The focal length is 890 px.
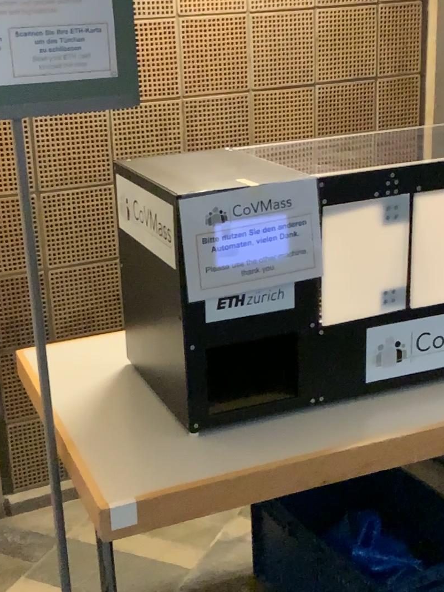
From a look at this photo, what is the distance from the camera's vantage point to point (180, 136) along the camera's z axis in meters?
2.92

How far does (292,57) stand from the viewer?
3.00 metres

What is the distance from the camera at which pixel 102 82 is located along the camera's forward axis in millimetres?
1679

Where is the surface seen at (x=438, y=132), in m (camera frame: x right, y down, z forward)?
(0.74, -0.56, 3.05)

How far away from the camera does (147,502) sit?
1649 millimetres

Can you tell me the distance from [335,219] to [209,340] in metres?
0.36

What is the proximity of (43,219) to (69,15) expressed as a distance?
3.93 feet

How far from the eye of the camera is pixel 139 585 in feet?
8.35

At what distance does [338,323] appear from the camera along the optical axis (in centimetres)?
192

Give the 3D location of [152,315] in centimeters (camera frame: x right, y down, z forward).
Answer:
(-16, 4, 207)

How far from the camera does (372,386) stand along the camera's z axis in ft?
6.57

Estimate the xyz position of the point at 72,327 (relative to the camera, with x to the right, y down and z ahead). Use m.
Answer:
(-0.49, 0.10, 2.90)

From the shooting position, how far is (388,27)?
3126 mm

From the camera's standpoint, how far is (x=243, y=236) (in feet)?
5.76

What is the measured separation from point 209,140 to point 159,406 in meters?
1.24
